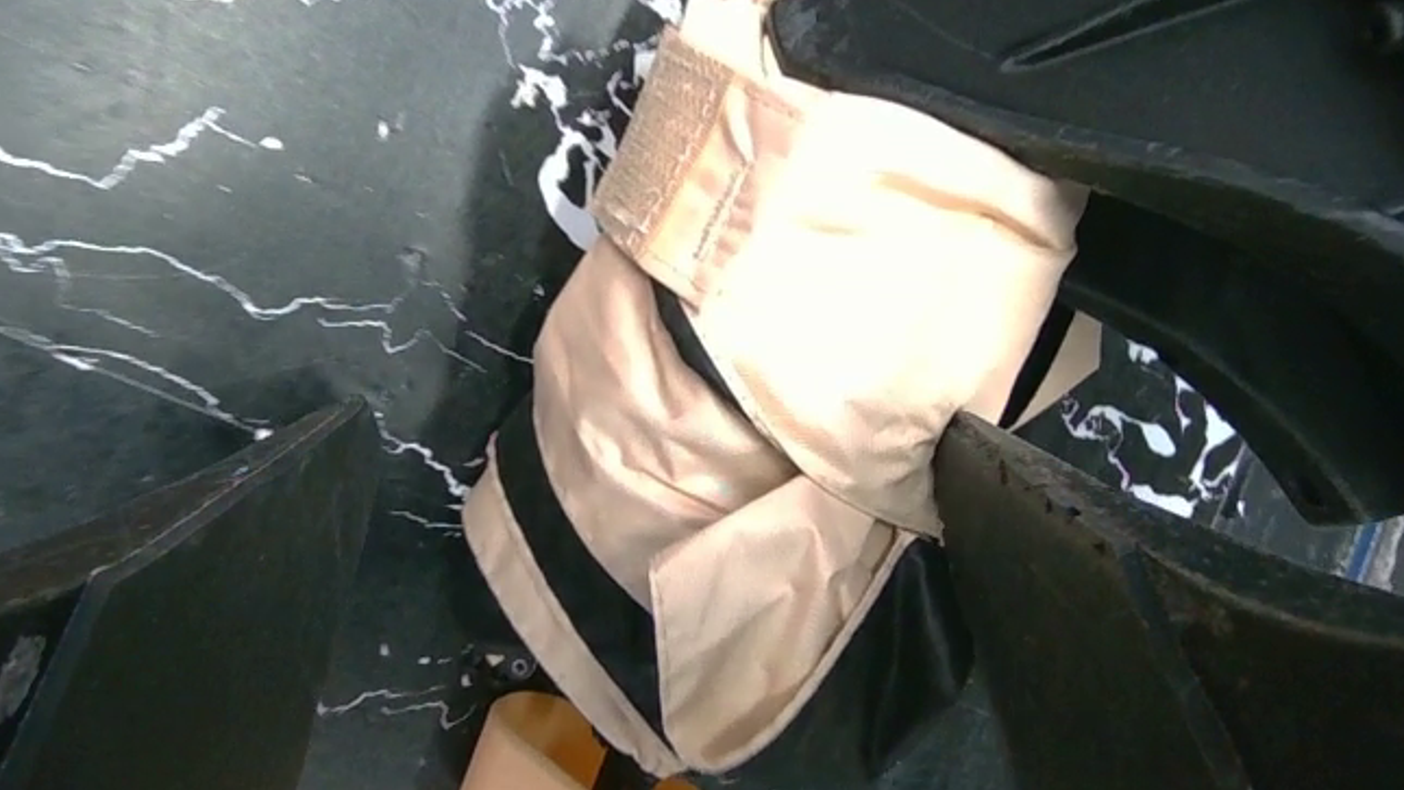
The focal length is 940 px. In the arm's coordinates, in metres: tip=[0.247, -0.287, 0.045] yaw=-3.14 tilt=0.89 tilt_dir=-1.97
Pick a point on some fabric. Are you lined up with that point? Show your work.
Fabric: pixel (804, 305)
Going straight down, the gripper lands at: (647, 427)
Error right in the image ≈ 0.011 m
Error up in the image ≈ 0.021 m
Image right, in the arm's axes = (cos(yaw), sin(yaw)) = (cos(-3.14), sin(-3.14)) = (-1.000, -0.002)
Image up, in the arm's axes = (-sin(yaw), cos(yaw)) = (0.002, -1.000)
Move = error right * image right + error up * image up = 0.011 * (-1.000, -0.002) + 0.021 * (0.002, -1.000) = (-0.011, -0.021) m
New position = tip + move = (0.247, -0.287) + (-0.011, -0.021) = (0.236, -0.308) m
Length of the move = sqrt((-0.011)^2 + (-0.021)^2) = 0.024 m
Lined up (within 0.02 m)? 0.024 >= 0.02, so no
